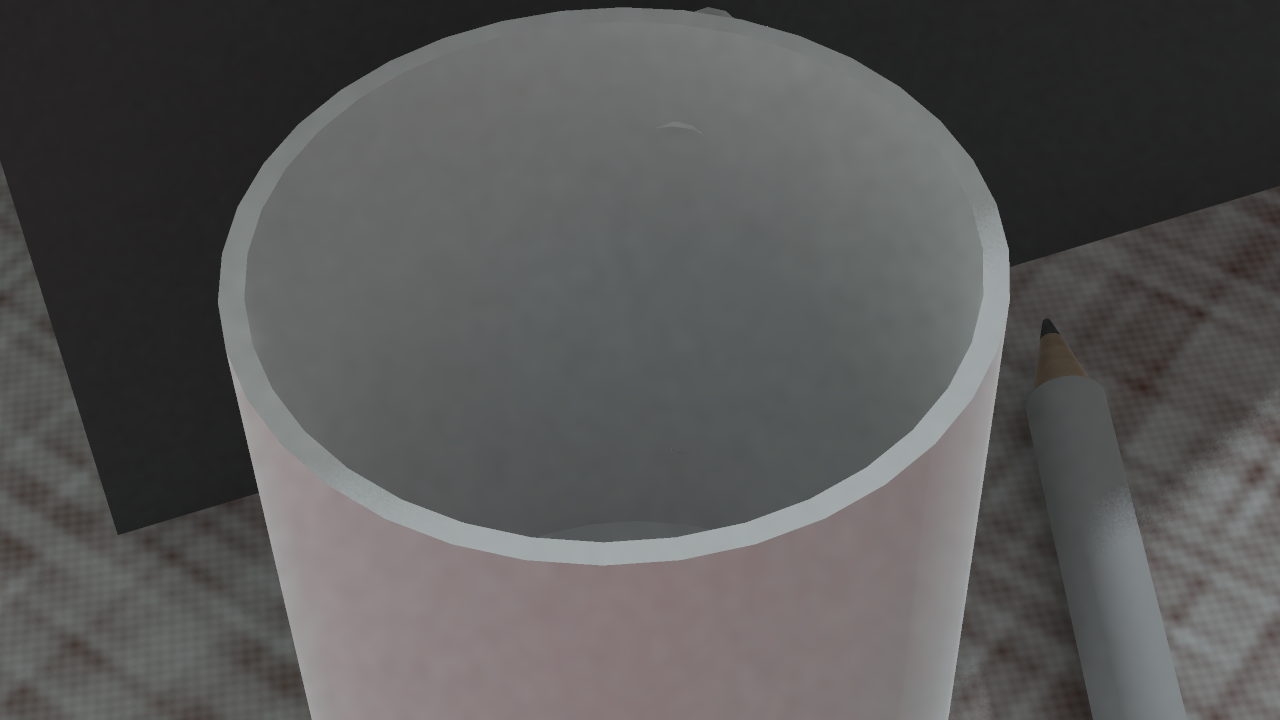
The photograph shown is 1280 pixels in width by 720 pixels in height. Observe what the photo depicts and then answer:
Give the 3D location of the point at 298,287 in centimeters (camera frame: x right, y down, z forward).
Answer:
(-4.3, -0.9, 27.8)

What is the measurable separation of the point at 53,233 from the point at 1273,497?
0.660 ft

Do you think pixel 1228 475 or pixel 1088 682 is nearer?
pixel 1088 682

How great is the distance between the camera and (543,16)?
0.935 feet

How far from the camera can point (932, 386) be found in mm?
289

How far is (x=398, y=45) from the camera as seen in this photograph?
316 mm

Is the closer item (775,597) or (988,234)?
(775,597)

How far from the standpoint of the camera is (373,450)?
1.033 feet

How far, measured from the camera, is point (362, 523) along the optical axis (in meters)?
0.23

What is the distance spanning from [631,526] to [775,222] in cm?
7.6

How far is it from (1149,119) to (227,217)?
16.6 cm

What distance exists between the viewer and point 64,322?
12.93 inches

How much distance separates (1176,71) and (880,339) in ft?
0.37

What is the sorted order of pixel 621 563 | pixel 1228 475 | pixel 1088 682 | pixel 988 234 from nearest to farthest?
1. pixel 621 563
2. pixel 988 234
3. pixel 1088 682
4. pixel 1228 475

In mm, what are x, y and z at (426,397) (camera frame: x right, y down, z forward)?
(-31, 5, 320)

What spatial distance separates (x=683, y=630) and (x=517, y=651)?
1.9cm

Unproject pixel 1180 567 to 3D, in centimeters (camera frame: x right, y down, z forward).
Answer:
(8.8, 3.4, 35.6)

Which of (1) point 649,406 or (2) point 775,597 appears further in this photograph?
(1) point 649,406

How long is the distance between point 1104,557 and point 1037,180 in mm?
80

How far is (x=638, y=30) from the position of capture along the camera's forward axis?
0.934ft

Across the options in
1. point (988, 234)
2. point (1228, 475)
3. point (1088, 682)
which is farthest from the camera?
point (1228, 475)

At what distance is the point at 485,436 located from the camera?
334 millimetres

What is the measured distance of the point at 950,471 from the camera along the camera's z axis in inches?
9.56
